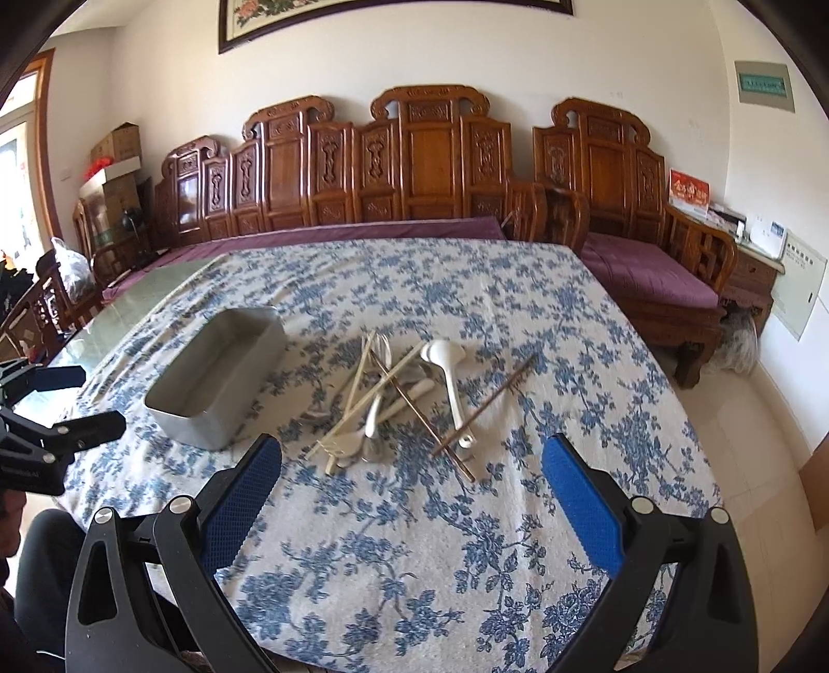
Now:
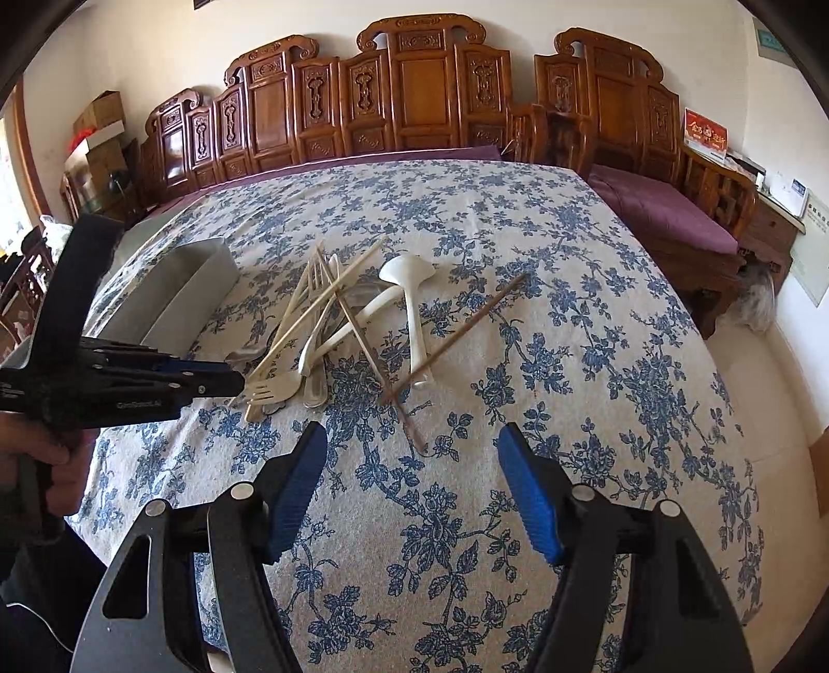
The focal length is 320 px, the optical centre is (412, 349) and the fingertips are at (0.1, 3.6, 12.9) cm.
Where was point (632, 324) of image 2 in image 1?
[618, 390]
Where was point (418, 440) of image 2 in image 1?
[468, 482]
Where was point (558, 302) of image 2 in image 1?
[560, 376]
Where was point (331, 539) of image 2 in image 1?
[409, 557]
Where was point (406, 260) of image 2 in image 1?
[444, 344]
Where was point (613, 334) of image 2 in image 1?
[603, 399]
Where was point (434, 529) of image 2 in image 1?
[485, 543]
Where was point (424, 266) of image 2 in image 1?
[457, 351]
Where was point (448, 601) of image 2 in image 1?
[500, 593]
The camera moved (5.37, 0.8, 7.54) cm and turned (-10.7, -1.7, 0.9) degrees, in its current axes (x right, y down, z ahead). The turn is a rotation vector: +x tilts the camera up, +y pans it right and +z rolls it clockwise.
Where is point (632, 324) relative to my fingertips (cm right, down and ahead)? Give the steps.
In image 1: (618, 390)
Lens distortion: too large to triangulate
Depth ≈ 25.0 cm
Right of the camera ≈ 20.8 cm
Down from the camera ≈ -2.3 cm
Offset = (right, down, depth) - fingertips = (20.8, -2.3, 25.0) - (0.1, 3.6, 12.9) = (20.7, -5.9, 12.1) cm
Would closing now pinch that exact spot? no
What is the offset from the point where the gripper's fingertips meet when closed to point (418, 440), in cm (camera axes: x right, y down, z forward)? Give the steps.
In image 1: (468, 482)
Lens distortion: too large to triangulate
Depth ≈ 19.8 cm
Right of the camera ≈ 0.4 cm
Down from the camera ≈ 5.8 cm
Offset = (right, down, depth) - fingertips = (0.4, 5.8, 19.8) - (0.1, 3.6, 12.9) = (0.3, 2.2, 6.9) cm
Would closing now pinch that exact spot? no
